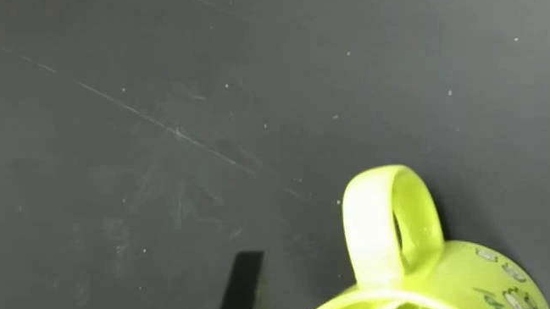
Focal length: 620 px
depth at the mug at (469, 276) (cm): 21.5
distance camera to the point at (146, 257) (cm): 34.8
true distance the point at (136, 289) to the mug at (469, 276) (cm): 20.5
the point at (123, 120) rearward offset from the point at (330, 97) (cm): 5.8
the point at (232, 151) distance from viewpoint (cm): 31.8
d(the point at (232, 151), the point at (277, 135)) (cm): 2.7
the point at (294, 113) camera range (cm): 30.1
